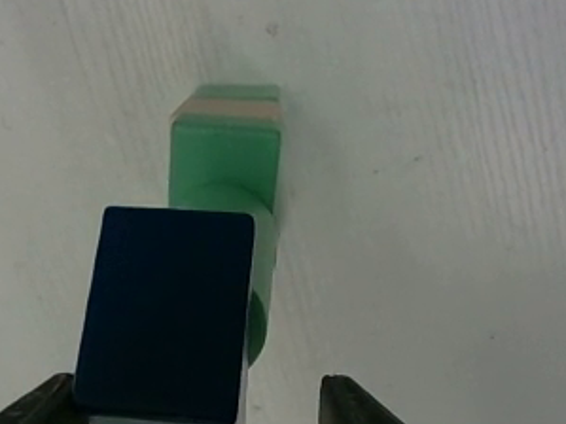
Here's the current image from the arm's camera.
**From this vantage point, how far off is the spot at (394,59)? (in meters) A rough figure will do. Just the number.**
0.26

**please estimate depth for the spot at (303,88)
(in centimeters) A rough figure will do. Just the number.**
27

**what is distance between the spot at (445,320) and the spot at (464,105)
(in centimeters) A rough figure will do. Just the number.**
8

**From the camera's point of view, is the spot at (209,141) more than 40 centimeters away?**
no

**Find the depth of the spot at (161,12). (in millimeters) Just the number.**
261

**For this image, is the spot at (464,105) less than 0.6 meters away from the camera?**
yes

